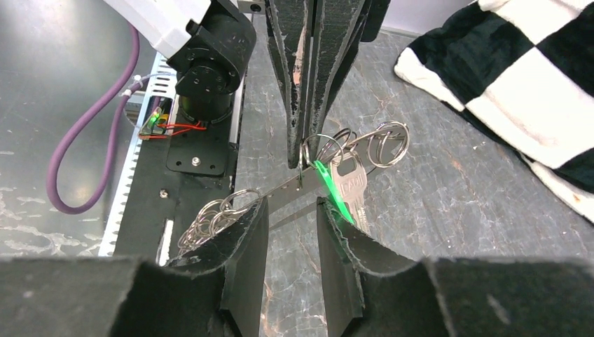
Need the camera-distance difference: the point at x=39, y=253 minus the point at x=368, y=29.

by 138 millimeters

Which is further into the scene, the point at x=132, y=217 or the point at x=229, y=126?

The point at x=229, y=126 sits farther back.

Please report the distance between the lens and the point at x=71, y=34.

418 millimeters.

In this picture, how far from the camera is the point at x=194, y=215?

The point at x=194, y=215 sits about 349 millimeters away.

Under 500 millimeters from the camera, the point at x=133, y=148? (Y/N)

Y.

